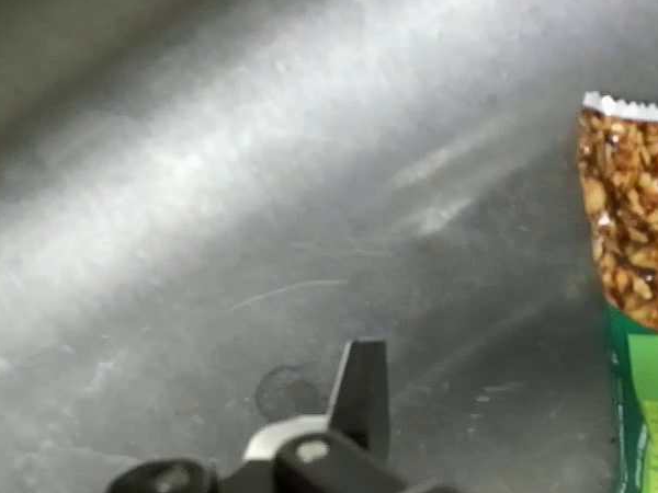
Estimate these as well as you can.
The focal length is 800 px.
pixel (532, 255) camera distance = 177 mm
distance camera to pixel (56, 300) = 212 mm
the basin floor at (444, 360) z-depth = 191 mm
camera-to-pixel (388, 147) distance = 178 mm
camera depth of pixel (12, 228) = 208 mm
